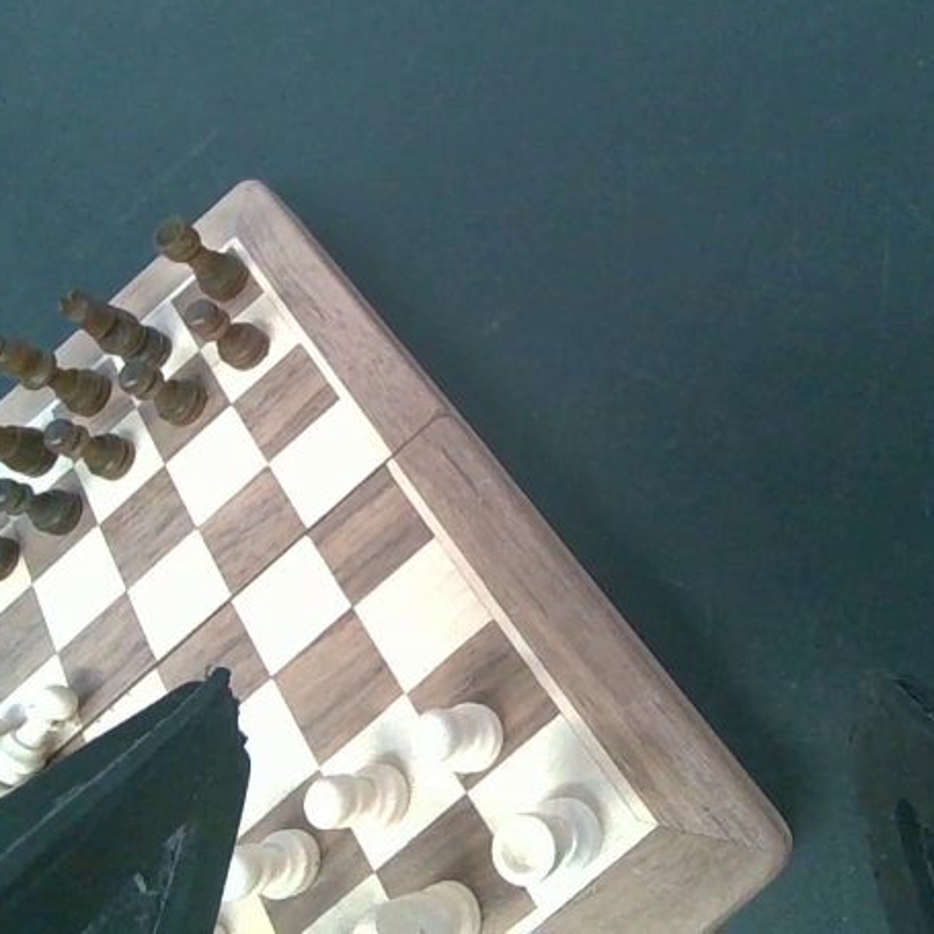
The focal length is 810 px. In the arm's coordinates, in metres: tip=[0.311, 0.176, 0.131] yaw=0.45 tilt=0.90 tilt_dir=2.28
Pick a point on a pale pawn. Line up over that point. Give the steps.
Pale pawn: at (460, 737)
Going straight down, the gripper lands at: (681, 752)
Offset right in the picture: about -0.046 m
Offset up in the picture: about 0.003 m
Picture right, in the arm's axes = (cos(yaw), sin(yaw)) = (cos(0.45), sin(0.45)) = (0.900, 0.435)
Picture up, in the arm's axes = (-sin(yaw), cos(yaw)) = (-0.435, 0.900)
Move = offset right * picture right + offset up * picture up = -0.046 * (0.900, 0.435) + 0.003 * (-0.435, 0.900) = (-0.043, -0.017) m
Target = tip + move = (0.311, 0.176) + (-0.043, -0.017) = (0.268, 0.159) m
Length of the move = sqrt((-0.043)^2 + (-0.017)^2) = 0.046 m
Already lined up (within 0.02 m)? 0.046 >= 0.02, so no
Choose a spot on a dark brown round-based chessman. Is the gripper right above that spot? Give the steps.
Dark brown round-based chessman: at (241, 343)
Going straight down, the gripper lands at: (681, 752)
Offset right in the picture: about -0.131 m
Offset up in the picture: about 0.126 m
Picture right, in the arm's axes = (cos(yaw), sin(yaw)) = (cos(0.45), sin(0.45)) = (0.900, 0.435)
Picture up, in the arm's axes = (-sin(yaw), cos(yaw)) = (-0.435, 0.900)
Move = offset right * picture right + offset up * picture up = -0.131 * (0.900, 0.435) + 0.126 * (-0.435, 0.900) = (-0.173, 0.056) m
Target = tip + move = (0.311, 0.176) + (-0.173, 0.056) = (0.138, 0.232) m
Length of the move = sqrt((-0.173)^2 + 0.056^2) = 0.182 m
Lined up (within 0.02 m)? 0.182 >= 0.02, so no
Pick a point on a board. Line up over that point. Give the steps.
Board: at (323, 542)
Going straight down, the gripper lands at: (681, 752)
Offset right in the picture: about -0.099 m
Offset up in the picture: about 0.059 m
Picture right, in the arm's axes = (cos(yaw), sin(yaw)) = (cos(0.45), sin(0.45)) = (0.900, 0.435)
Picture up, in the arm's axes = (-sin(yaw), cos(yaw)) = (-0.435, 0.900)
Move = offset right * picture right + offset up * picture up = -0.099 * (0.900, 0.435) + 0.059 * (-0.435, 0.900) = (-0.115, 0.010) m
Target = tip + move = (0.311, 0.176) + (-0.115, 0.010) = (0.196, 0.186) m
Length of the move = sqrt((-0.115)^2 + 0.010^2) = 0.115 m
Already lined up (within 0.02 m)? 0.115 >= 0.02, so no
